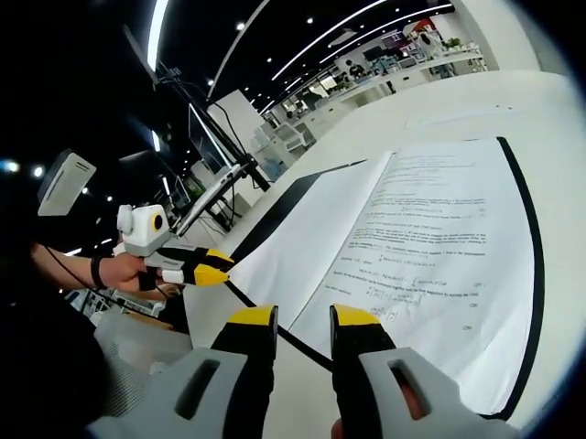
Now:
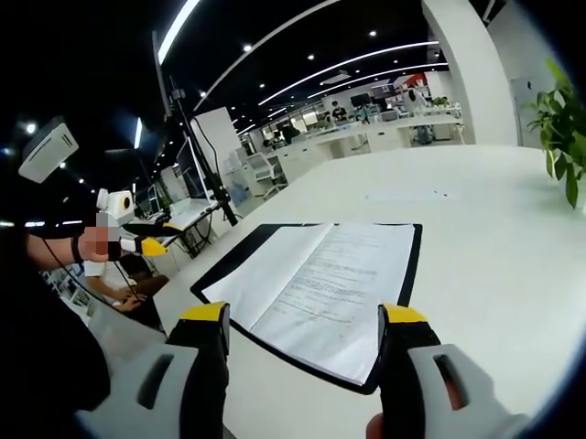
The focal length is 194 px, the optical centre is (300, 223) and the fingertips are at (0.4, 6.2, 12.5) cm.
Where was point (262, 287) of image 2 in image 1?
[308, 251]
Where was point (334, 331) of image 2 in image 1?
[451, 319]
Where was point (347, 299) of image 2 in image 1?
[455, 251]
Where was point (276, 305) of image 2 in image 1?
[329, 282]
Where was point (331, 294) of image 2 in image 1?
[425, 247]
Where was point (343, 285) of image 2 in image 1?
[439, 228]
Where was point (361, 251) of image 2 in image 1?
[445, 175]
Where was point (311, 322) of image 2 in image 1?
[402, 305]
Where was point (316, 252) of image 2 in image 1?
[378, 188]
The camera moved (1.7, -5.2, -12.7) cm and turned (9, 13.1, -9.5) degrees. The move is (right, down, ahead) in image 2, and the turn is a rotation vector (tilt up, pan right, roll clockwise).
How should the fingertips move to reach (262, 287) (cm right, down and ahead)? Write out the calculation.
Match in image 1: (308, 251)
Lens distortion: too large to triangulate
Depth ≈ 34.7 cm
Right of the camera ≈ -7.2 cm
Down from the camera ≈ 12.1 cm
Offset = (right, down, depth) − fingertips = (-7.2, 12.1, 34.7) − (0.4, 6.2, 12.5) = (-7.6, 5.9, 22.2) cm
Between the fingers? no
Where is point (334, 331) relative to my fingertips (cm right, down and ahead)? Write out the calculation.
Match in image 1: (451, 319)
Lens distortion: too large to triangulate
Depth ≈ 21.3 cm
Right of the camera ≈ 4.3 cm
Down from the camera ≈ 13.5 cm
Offset = (right, down, depth) − fingertips = (4.3, 13.5, 21.3) − (0.4, 6.2, 12.5) = (3.9, 7.3, 8.8) cm
Between the fingers? no
